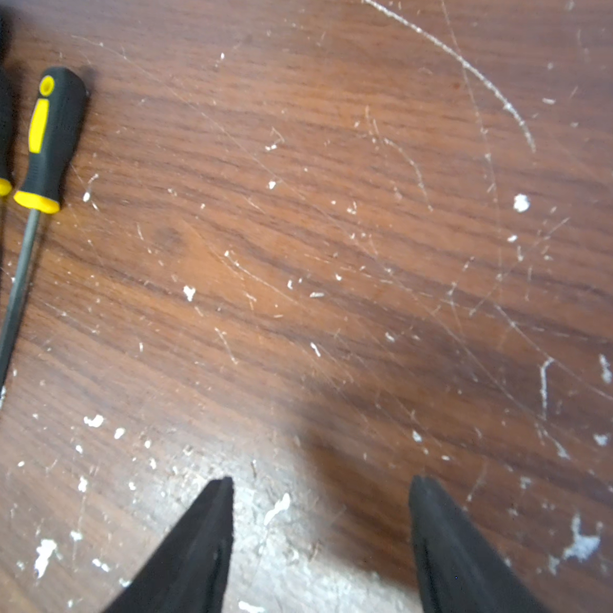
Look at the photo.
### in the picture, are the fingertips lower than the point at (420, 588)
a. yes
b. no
b.

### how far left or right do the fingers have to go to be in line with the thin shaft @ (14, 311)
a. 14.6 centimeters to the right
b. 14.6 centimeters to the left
b.

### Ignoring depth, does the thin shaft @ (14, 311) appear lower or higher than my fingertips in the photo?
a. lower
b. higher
b.

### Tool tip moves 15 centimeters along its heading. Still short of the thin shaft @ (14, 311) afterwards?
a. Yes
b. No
b.

